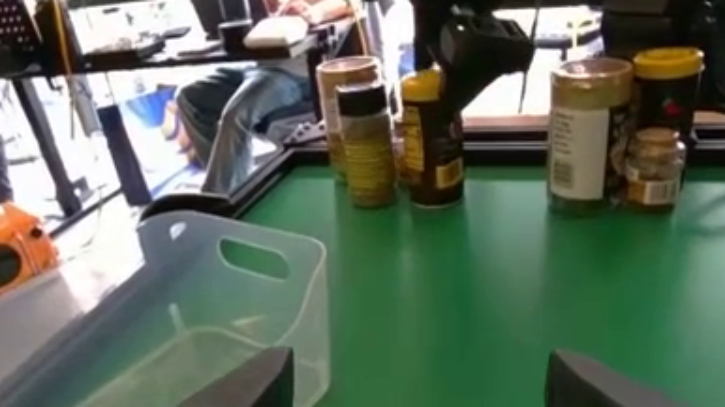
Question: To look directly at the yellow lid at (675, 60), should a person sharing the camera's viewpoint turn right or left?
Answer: right

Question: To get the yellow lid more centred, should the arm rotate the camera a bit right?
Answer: yes

